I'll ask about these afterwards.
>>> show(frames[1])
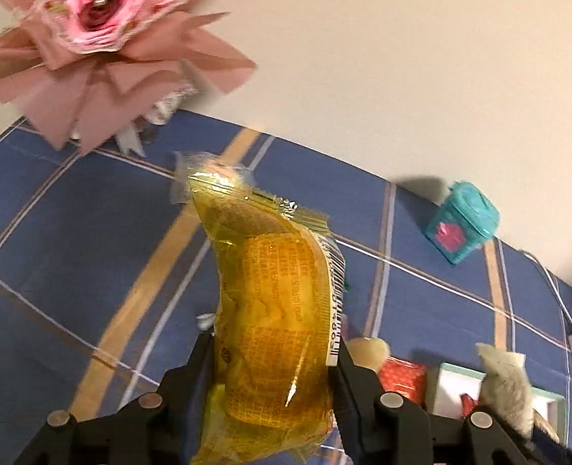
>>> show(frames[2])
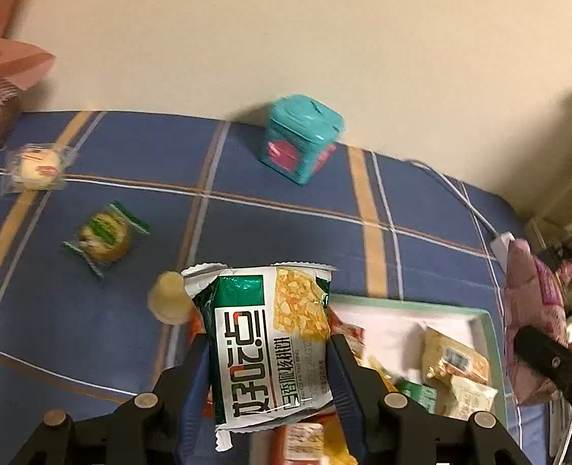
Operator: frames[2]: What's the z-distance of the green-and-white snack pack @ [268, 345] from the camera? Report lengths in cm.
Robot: I'd say 11 centimetres.
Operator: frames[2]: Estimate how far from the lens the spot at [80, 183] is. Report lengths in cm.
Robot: About 32 centimetres from the camera.
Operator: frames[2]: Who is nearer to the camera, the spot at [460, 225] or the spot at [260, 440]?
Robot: The spot at [260, 440] is closer.
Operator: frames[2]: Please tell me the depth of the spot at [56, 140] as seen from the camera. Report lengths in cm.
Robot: Somewhere near 35 centimetres.
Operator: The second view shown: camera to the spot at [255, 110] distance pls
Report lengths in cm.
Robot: Its depth is about 44 centimetres.
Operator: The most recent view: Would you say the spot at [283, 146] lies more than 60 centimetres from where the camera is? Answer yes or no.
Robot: no
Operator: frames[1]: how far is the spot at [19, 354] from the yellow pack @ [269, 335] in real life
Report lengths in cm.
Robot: I get 27 centimetres.
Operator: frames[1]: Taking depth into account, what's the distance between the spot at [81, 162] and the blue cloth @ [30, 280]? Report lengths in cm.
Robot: Around 18 centimetres.
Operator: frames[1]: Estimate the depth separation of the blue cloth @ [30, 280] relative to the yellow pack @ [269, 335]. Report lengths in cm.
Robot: Approximately 14 centimetres.
